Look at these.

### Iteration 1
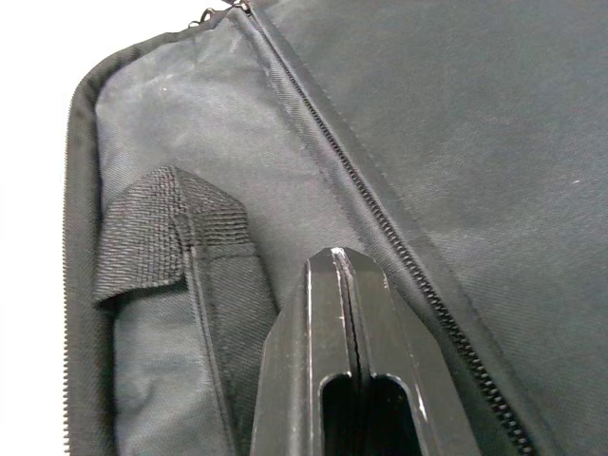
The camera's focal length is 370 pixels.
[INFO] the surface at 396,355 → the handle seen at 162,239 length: 0.067 metres
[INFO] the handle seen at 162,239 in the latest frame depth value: 0.098 metres
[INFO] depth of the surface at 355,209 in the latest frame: 0.109 metres

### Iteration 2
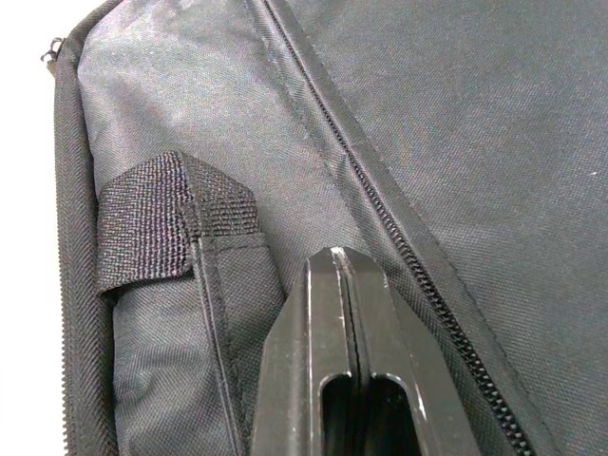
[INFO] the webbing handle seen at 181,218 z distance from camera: 0.099 metres
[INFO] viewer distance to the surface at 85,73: 0.153 metres
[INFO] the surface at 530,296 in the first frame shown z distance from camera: 0.085 metres

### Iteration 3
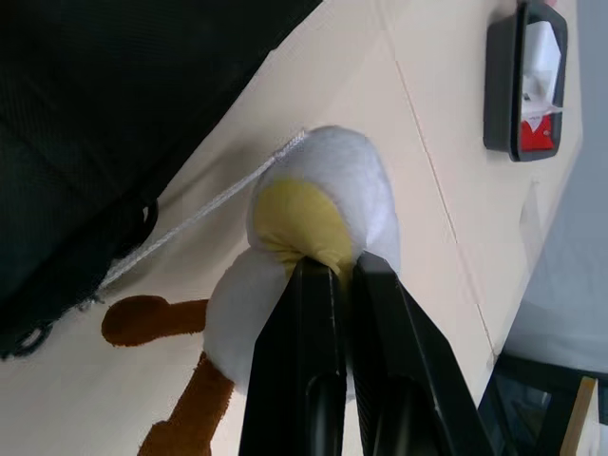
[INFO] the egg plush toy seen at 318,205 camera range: 0.089 metres
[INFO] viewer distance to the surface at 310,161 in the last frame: 0.096 metres
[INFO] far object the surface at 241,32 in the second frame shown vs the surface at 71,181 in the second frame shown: the surface at 241,32 in the second frame shown

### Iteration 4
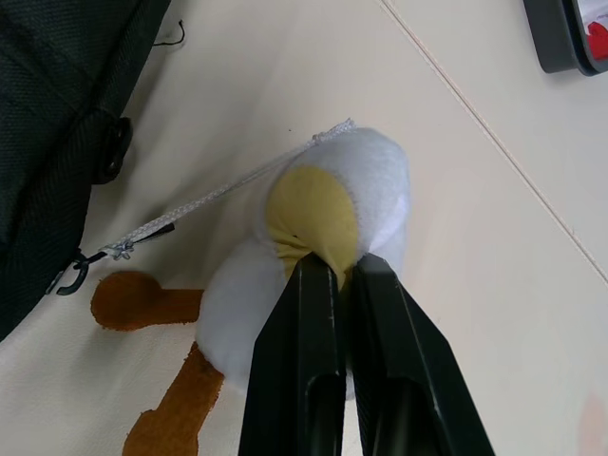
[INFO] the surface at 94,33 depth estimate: 0.101 metres
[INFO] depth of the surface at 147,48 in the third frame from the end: 0.151 metres
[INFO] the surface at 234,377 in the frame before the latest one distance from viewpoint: 0.095 metres
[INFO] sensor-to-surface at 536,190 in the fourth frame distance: 0.246 metres
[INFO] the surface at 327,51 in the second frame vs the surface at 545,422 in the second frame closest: the surface at 545,422 in the second frame
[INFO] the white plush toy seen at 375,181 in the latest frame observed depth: 0.098 metres
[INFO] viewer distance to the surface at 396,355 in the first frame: 0.060 metres
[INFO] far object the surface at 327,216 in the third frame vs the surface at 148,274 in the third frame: the surface at 148,274 in the third frame
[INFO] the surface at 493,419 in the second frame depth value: 0.076 metres
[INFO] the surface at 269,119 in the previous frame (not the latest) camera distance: 0.162 metres
